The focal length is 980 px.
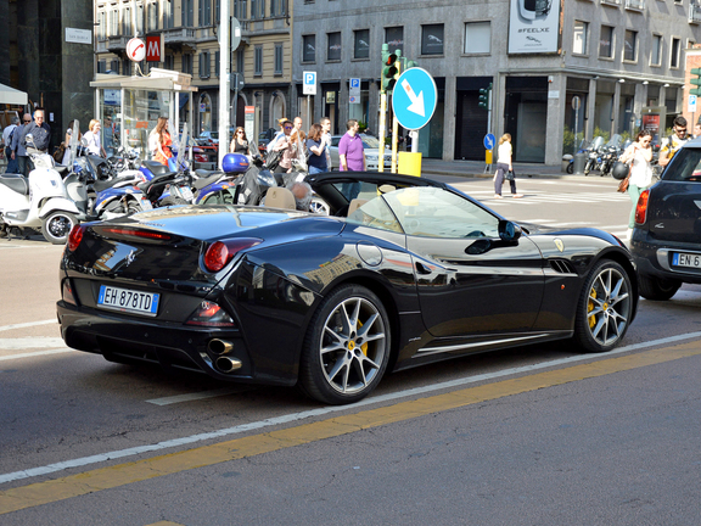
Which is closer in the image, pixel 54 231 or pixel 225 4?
pixel 54 231

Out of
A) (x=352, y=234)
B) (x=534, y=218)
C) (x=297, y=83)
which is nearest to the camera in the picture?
(x=352, y=234)

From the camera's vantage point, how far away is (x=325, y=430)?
15.8 feet

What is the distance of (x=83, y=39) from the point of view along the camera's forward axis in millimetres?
28980

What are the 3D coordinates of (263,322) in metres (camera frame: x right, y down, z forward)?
(-0.43, 0.29, 4.88)

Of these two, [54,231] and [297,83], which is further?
[297,83]

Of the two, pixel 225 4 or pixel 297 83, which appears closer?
pixel 225 4

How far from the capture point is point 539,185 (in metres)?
32.3

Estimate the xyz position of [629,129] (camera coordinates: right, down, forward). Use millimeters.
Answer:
(14149, -6751, 49721)

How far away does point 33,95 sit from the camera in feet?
99.5

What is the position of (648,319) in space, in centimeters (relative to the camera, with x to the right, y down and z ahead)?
(255, 48, 839)

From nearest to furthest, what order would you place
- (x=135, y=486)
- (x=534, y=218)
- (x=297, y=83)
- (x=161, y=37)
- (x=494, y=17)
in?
(x=135, y=486), (x=534, y=218), (x=161, y=37), (x=494, y=17), (x=297, y=83)

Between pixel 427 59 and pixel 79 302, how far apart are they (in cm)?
4606

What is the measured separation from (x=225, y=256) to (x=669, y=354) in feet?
11.5

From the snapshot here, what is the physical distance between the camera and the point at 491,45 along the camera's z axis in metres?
47.2

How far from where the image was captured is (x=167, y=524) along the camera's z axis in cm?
356

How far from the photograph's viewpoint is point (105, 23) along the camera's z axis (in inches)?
3047

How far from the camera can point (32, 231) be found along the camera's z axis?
15.3m

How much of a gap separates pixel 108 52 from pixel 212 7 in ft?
62.7

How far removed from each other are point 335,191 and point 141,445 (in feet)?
9.06

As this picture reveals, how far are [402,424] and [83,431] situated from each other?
155 cm

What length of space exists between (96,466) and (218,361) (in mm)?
877

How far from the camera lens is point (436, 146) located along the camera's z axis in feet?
164
